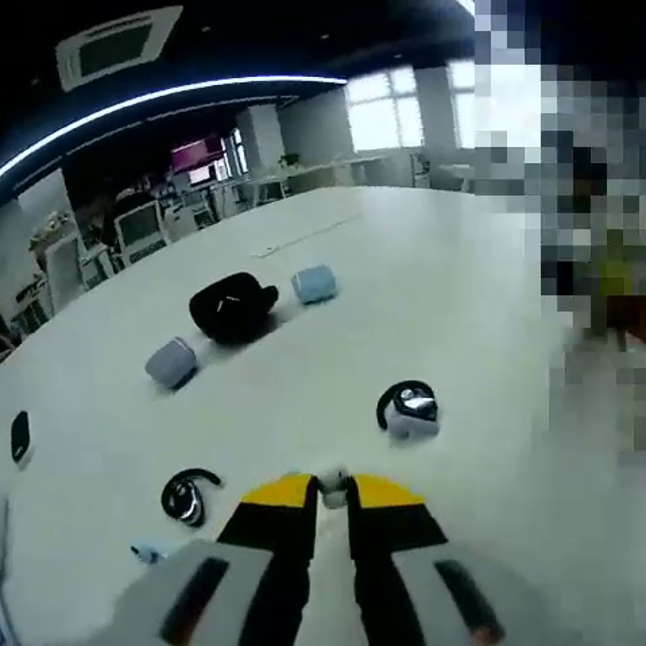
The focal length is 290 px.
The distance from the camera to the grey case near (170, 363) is 9.6 inches.
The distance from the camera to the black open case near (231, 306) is 11.0 inches.
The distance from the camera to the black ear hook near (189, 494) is 5.9 inches.
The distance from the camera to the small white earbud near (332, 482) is 4.2 inches.
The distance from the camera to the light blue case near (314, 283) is 12.8 inches.
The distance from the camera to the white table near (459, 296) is 11.7 inches.
